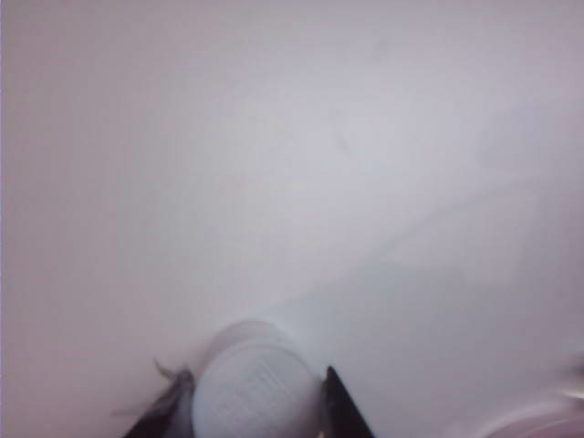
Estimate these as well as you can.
point (149, 41) range from camera: 18.5 centimetres
estimated depth of point (221, 57): 18.5 centimetres
lens-to-point (289, 57) distance: 18.6 centimetres
larger camera distance point (283, 351) or point (542, 320): Point (542, 320)
point (318, 349) camera distance: 16.5 centimetres
